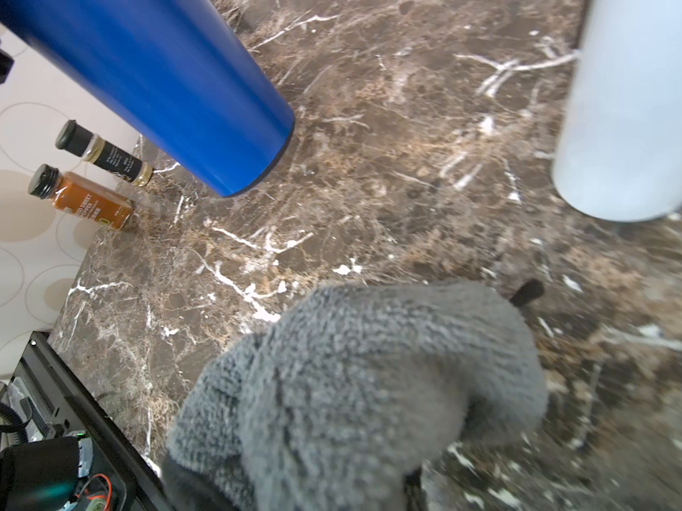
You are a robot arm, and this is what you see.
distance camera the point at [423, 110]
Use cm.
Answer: Approximately 24.2 cm.
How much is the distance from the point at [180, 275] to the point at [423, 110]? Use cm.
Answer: 30.9 cm
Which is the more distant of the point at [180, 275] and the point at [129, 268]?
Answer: It would be the point at [129, 268].
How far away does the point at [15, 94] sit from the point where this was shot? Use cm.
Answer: I'd estimate 42.7 cm.
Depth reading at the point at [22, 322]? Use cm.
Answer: Roughly 47.4 cm from the viewpoint.
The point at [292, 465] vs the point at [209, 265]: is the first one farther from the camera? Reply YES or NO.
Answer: NO
